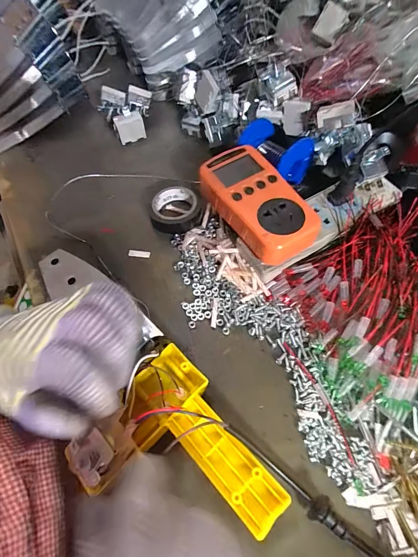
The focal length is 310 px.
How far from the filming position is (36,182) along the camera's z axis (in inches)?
15.75

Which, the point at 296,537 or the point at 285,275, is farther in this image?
the point at 285,275

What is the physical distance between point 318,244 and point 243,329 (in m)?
0.113

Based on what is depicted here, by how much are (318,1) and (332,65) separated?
0.335ft

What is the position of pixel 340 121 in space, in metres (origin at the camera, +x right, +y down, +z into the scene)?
(0.139, -0.167, 0.327)

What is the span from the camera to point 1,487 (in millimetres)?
218

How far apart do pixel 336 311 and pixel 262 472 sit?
14.5cm

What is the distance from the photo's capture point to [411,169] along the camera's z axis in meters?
0.338

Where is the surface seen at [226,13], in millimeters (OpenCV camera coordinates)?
(25, -369, 428)

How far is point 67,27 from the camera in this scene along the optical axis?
1.256 feet

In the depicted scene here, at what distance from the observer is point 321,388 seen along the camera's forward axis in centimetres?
27.1

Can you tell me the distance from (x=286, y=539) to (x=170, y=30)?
0.564 metres

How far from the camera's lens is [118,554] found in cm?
16.8

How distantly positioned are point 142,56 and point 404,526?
583mm

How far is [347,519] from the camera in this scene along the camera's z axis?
22.9 centimetres

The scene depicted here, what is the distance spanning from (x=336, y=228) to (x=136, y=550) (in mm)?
300

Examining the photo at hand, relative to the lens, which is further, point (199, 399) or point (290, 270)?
point (290, 270)

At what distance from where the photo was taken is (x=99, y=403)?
0.184 m

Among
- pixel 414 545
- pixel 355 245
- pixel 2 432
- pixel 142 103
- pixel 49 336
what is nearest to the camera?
pixel 49 336

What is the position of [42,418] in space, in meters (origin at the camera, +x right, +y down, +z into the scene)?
(-0.107, 0.090, 0.197)

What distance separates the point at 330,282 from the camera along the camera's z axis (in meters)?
0.287

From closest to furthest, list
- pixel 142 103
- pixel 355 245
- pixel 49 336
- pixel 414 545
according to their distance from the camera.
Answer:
pixel 49 336 < pixel 414 545 < pixel 355 245 < pixel 142 103

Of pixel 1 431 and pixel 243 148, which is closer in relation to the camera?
pixel 1 431
